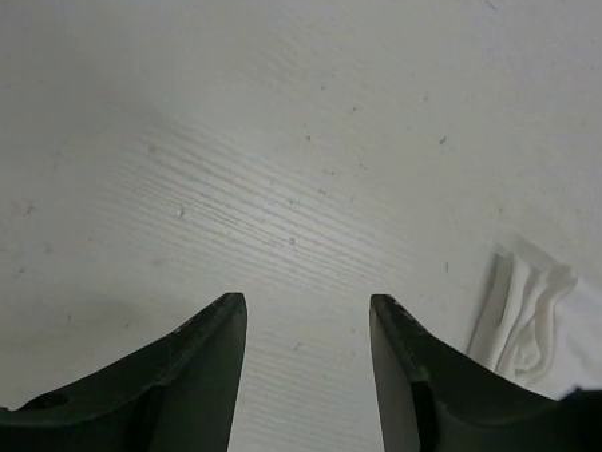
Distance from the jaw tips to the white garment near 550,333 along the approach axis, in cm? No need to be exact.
About 6 centimeters
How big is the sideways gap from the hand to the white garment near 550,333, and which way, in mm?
Right: 128 millimeters
